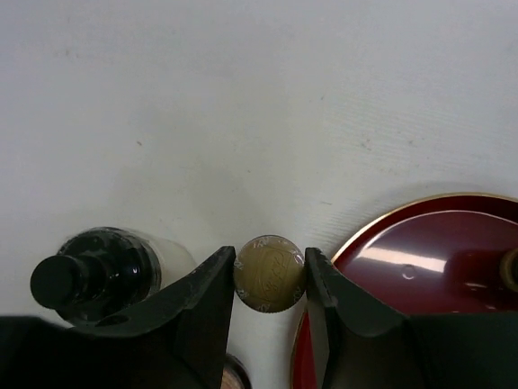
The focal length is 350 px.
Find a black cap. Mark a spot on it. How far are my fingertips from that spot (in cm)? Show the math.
Where the fingertips would meet: pixel (270, 255), depth ≈ 14.9 cm
Black cap: pixel (57, 279), depth ≈ 15.8 cm
Ahead = object depth − fingertip depth = 15.8 − 14.9 = 0.9 cm
Right of the fingertips ≈ -9.7 cm
Down from the fingertips ≈ 1.2 cm
Distance = √(ahead² + right² + down²) = √(0.9² + (-9.7)² + 1.2²) = 9.8 cm
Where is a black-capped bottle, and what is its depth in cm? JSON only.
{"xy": [106, 269], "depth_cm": 17.9}
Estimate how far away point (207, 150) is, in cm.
32.0
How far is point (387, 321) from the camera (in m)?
0.072
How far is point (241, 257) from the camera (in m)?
0.144
